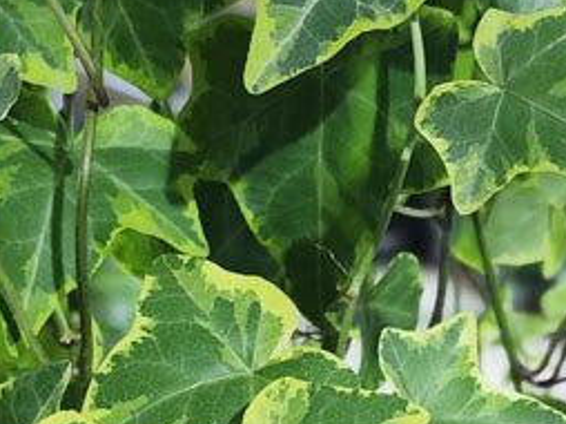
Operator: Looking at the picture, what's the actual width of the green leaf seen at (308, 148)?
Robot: A grasp on the green leaf seen at (308, 148) requires a jaw opening of about 5.7 cm.
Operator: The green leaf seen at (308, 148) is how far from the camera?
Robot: The green leaf seen at (308, 148) is at a depth of 51.1 cm.
